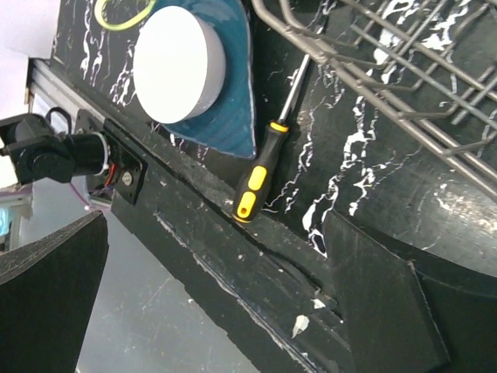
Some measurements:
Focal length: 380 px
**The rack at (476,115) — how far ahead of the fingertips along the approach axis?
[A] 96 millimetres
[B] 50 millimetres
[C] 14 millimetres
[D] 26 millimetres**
[A]

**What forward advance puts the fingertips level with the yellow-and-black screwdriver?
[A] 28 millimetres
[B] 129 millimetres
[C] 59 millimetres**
[B]

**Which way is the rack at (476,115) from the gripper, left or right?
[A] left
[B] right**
[B]

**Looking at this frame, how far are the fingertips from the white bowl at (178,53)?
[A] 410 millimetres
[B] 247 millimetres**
[B]

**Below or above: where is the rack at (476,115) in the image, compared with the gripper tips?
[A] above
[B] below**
[A]

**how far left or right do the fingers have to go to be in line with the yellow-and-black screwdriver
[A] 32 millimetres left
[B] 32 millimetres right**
[B]

